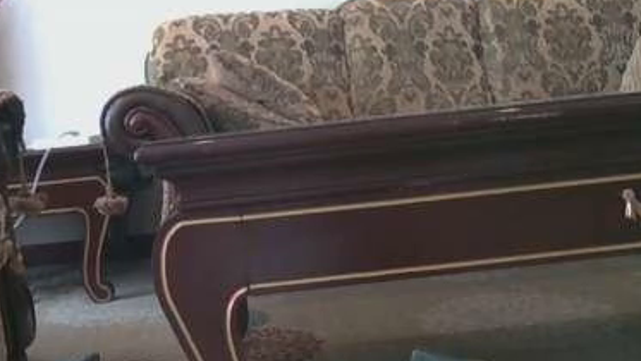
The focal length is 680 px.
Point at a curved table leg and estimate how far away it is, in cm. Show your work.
Pixel: (203, 294)
Opposite edges: (173, 327), (246, 318)
Size in the image = √((246 - 173)² + (327 - 318)²) = 74 px
Actual size ≈ 9.6 cm
Depth = focal length × actual size / size in the image = 680 × 9.6 / 74 = 88.2 cm
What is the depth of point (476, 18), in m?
2.605
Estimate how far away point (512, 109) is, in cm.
81.3
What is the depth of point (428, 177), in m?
0.855
